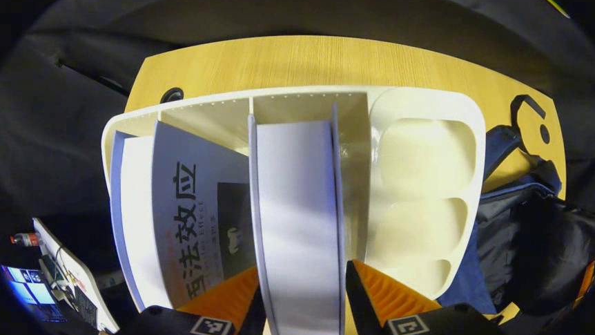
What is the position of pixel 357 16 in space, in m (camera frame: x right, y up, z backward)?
(0.091, 0.279, -0.265)

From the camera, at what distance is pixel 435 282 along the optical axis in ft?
0.496

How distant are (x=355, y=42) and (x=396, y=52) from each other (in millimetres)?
76

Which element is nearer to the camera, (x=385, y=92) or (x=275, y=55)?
(x=385, y=92)

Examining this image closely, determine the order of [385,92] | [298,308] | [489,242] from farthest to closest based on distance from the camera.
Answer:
[489,242]
[385,92]
[298,308]

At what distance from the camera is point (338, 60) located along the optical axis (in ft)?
1.066

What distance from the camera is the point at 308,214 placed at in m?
0.100

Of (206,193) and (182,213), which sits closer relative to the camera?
(182,213)

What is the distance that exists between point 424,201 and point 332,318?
0.111 meters

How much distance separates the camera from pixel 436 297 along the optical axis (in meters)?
0.152

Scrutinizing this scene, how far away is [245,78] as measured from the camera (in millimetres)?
342

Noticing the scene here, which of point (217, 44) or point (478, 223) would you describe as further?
point (217, 44)

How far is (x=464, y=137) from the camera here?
12.4 cm

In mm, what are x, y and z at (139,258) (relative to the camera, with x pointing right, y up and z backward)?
(-89, -55, -88)

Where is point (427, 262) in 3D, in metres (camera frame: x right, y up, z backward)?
(0.113, -0.094, -0.150)

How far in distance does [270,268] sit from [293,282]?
0.015 m

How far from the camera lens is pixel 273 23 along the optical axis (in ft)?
0.995

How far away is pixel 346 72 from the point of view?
1.057ft

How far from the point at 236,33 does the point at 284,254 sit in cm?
43.1

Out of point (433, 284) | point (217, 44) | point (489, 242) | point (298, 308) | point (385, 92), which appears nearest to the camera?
point (298, 308)

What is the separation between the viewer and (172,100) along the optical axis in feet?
1.183

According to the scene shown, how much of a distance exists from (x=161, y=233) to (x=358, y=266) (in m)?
0.124

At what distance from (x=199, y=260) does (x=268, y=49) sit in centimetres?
38.2
